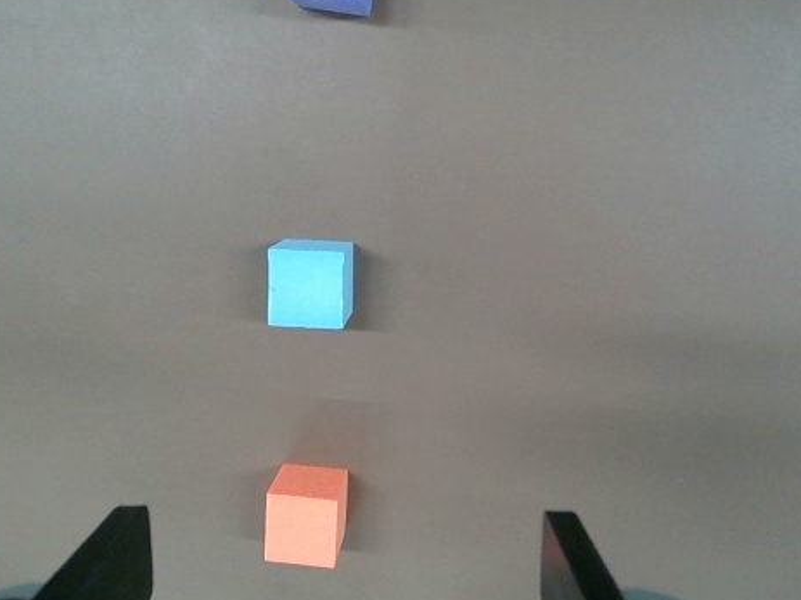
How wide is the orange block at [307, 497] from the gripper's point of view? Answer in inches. 2.5 inches, roughly.
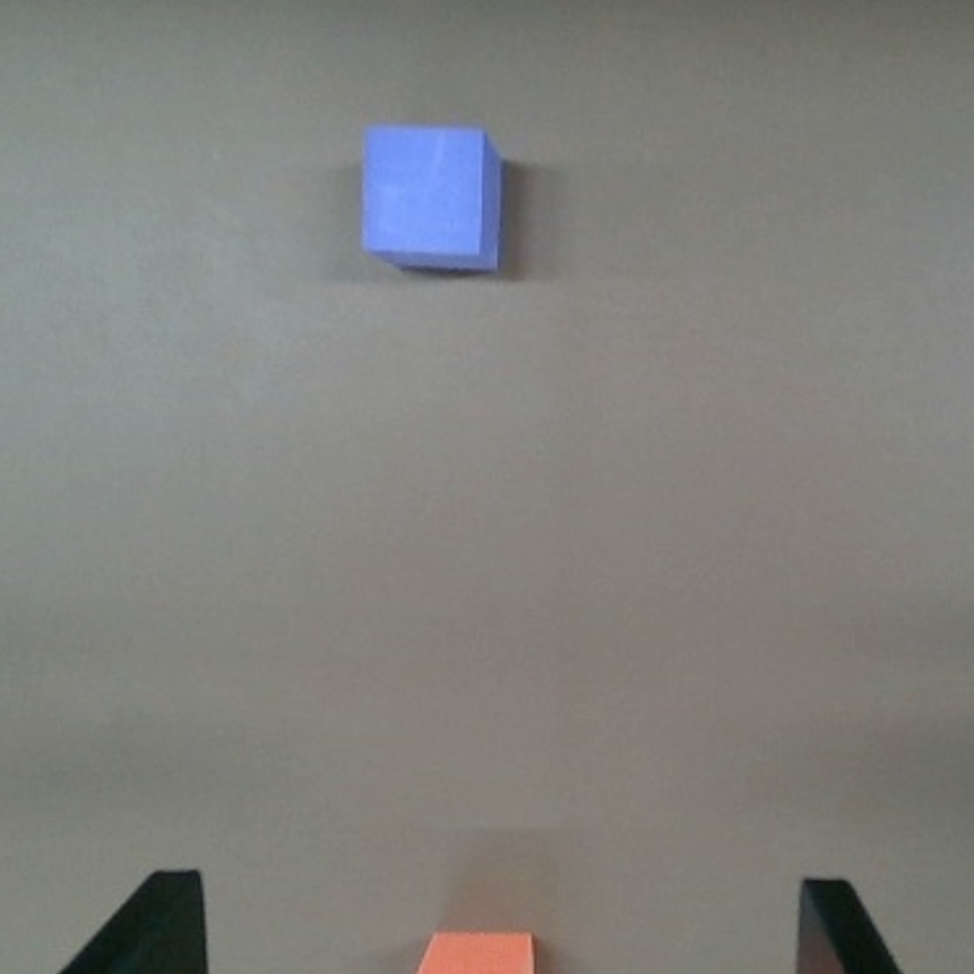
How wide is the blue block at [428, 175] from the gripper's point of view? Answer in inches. 2.6 inches, roughly.
